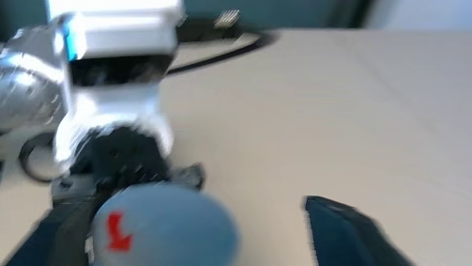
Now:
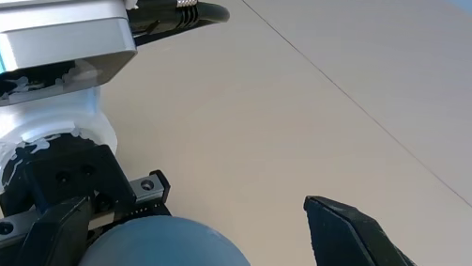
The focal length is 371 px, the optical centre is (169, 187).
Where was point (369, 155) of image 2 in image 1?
[469, 204]
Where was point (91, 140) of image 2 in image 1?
[148, 131]
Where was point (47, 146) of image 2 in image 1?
[111, 130]
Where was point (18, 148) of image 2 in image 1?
[89, 131]
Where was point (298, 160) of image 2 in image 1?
[381, 198]
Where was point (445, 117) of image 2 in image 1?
out of view
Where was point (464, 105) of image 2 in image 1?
out of view
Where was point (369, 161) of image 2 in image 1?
[468, 210]
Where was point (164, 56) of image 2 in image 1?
[256, 87]
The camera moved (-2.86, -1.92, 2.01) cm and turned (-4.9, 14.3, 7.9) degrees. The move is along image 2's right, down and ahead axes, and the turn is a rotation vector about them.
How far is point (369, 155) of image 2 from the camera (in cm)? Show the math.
Same point in image 1: (469, 204)
Lens distortion: too large to triangulate
Estimated depth ≈ 48.6 cm
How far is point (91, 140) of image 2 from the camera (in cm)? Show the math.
Same point in image 1: (148, 131)
Lens distortion: small
With the camera's turn undone = (148, 131) rotated by (4.9, -14.3, -7.9) degrees = (40, 105)
Disparity in x = 40 − 91 = -51 px
Pixels from centre = 40 − 169 = -129 px
Depth = (focal length × move right − pixels from centre × move ahead) / disparity = (371 × (-2.86) − (-129) × 2.01) / (-51) = (-1061.06 − (-259.29)) / (-51) = -801.77 / (-51) = 15.7 cm
